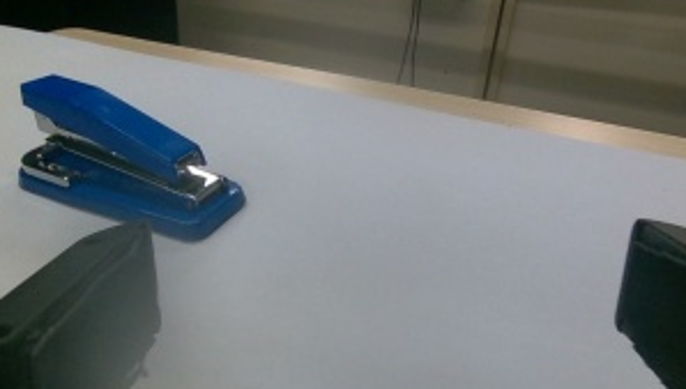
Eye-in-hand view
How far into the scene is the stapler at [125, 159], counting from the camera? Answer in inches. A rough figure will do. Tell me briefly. 11 inches or so.
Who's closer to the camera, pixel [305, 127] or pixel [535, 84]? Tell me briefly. I'd say pixel [305, 127].
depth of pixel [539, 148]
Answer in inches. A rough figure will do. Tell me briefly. 14 inches.
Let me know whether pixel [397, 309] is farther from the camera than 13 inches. no
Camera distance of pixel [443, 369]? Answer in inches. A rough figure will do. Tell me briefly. It's roughly 8 inches from the lens.
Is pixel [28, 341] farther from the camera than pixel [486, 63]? no
